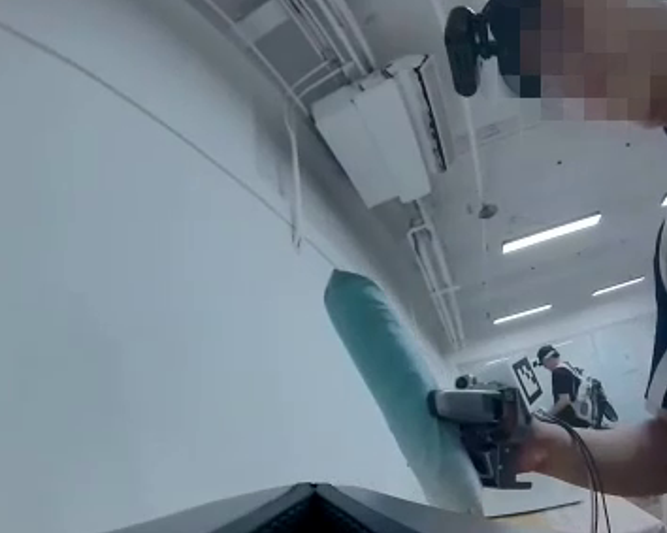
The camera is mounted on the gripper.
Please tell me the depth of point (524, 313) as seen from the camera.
525 cm
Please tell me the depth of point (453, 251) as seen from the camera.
429 cm
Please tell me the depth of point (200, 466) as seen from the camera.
47 cm
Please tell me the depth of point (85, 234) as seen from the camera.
47 cm
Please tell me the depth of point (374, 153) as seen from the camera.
188 cm
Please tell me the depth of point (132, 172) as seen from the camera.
63 cm
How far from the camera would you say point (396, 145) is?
185 cm
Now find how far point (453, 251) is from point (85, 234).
447 cm
